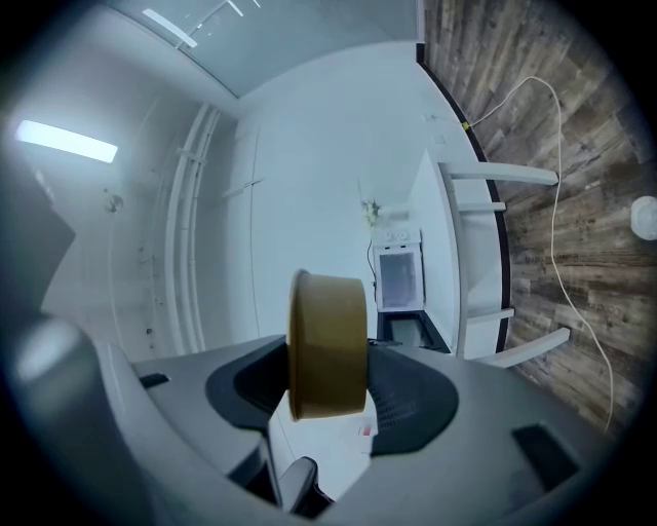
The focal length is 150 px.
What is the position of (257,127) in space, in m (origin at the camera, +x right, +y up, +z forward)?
(-0.994, 1.825, 1.621)

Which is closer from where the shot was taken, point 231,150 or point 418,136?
point 418,136

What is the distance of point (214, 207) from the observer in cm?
185.3

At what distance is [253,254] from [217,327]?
4.331ft

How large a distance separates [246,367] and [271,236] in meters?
1.536

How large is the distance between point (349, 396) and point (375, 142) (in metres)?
1.551

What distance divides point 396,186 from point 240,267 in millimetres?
1749

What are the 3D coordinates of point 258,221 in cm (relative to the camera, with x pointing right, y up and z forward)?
(-76.0, 42.1, 153.5)

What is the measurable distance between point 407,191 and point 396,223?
0.288 meters

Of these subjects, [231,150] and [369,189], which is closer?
[369,189]

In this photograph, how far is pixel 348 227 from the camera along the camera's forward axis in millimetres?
1203

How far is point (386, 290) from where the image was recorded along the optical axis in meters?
0.822

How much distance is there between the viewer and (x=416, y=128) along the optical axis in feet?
3.184

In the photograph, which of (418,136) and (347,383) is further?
(418,136)

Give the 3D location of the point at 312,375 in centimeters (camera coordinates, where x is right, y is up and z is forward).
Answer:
(-1.1, -7.4, 8.7)

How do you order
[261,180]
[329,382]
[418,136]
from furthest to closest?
[261,180] → [418,136] → [329,382]

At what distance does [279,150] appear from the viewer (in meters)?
1.459

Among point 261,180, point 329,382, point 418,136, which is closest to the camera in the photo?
point 329,382

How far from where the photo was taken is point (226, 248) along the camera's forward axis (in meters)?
1.725

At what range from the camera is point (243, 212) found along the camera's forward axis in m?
1.620

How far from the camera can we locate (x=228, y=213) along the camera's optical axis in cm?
172.5

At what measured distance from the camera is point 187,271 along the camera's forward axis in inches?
56.31

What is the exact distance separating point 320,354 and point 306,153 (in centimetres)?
169.6
